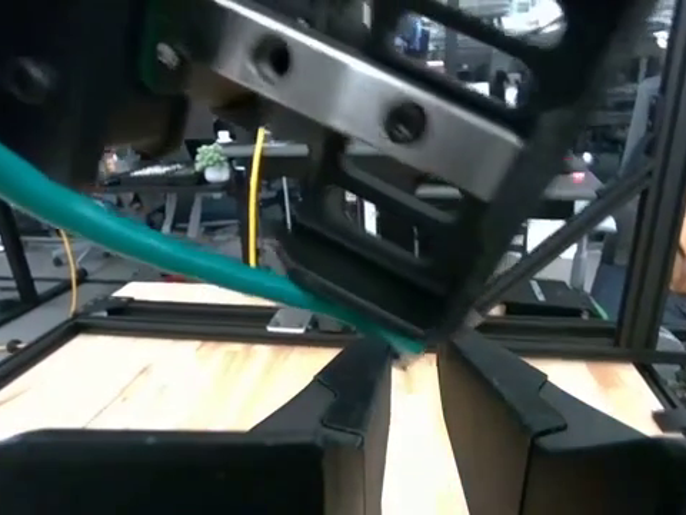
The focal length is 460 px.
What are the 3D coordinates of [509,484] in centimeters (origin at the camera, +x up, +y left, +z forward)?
(-3.1, -2.3, 6.1)

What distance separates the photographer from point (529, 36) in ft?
0.201

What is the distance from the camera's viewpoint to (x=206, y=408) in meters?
0.489

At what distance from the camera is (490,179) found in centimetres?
6.0

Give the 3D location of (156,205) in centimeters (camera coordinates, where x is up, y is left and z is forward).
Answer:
(35.5, 126.8, 319.7)

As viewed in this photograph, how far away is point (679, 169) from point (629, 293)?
0.462 feet

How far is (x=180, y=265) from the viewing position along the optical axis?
6.5cm

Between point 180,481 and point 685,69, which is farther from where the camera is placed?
point 685,69

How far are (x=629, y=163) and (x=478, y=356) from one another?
48.8 cm

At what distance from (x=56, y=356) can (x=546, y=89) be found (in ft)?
2.259

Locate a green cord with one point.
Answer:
(113, 221)

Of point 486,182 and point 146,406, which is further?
point 146,406

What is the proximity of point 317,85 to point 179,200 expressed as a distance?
2.947 m

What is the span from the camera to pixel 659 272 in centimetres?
48.1

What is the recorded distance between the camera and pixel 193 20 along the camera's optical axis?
0.205ft

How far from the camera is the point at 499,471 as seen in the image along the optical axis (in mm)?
65

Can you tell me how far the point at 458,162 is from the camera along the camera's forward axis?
0.199 ft

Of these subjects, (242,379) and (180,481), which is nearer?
(180,481)
